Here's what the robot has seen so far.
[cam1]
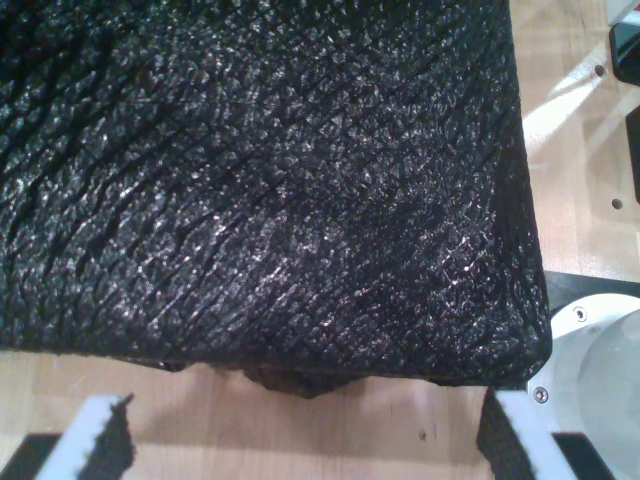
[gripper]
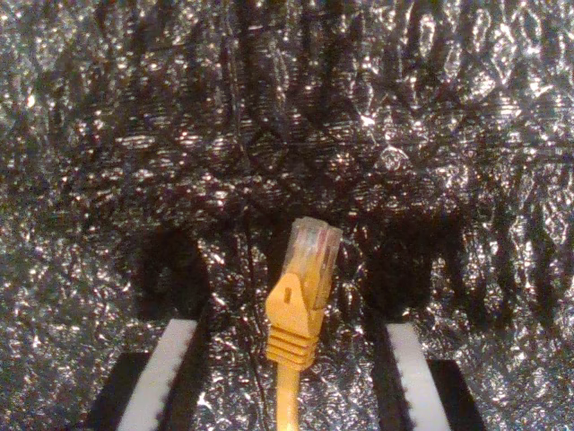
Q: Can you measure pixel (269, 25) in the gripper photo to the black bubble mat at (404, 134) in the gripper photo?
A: 4.0 cm
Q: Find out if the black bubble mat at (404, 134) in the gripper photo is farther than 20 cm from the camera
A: no
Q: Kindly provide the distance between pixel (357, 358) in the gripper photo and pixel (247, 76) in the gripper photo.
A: 8.1 cm
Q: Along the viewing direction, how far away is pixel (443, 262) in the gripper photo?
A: 14.2 cm
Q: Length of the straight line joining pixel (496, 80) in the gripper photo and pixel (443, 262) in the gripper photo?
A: 4.7 cm
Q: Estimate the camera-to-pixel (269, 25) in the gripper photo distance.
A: 12.1 cm
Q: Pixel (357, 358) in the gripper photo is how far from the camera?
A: 15.1 cm
